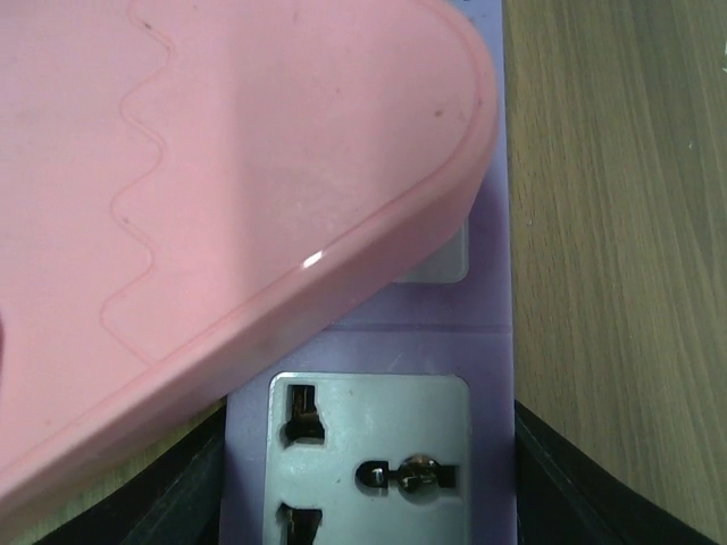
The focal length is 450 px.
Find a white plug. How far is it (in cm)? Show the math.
Location: (334, 422)
Endpoints: (267, 458), (469, 460)
Span in pixels = sqrt((469 - 267)^2 + (460 - 458)^2) = 202 px
Actual span ≈ 3.5 cm
Distance = focal length * actual span / span in pixels = 450 * 3.5 / 202 = 7.8 cm
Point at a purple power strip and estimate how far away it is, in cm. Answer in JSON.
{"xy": [415, 328], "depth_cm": 7.7}
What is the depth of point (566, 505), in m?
0.061
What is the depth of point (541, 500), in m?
0.071
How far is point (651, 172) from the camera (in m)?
0.154
